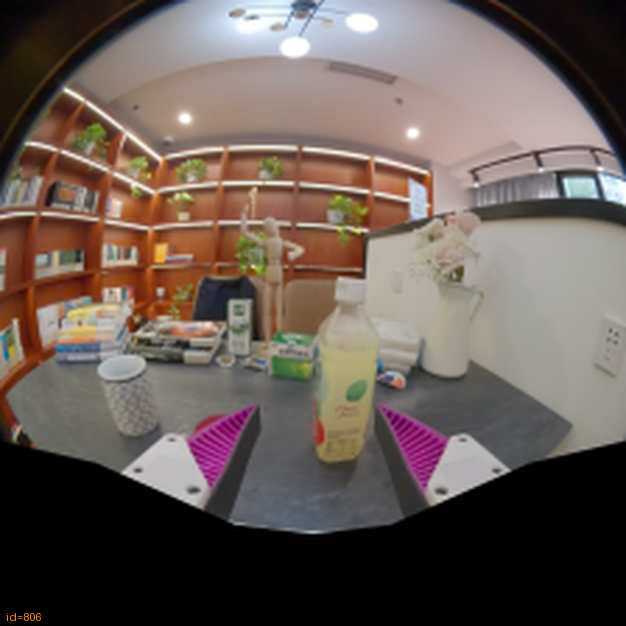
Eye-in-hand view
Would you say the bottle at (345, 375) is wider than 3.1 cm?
yes
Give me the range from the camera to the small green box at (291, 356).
Around 48.4 cm.
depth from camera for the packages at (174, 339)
Somewhere near 52.1 cm.
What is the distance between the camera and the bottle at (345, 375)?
About 23.4 cm from the camera.
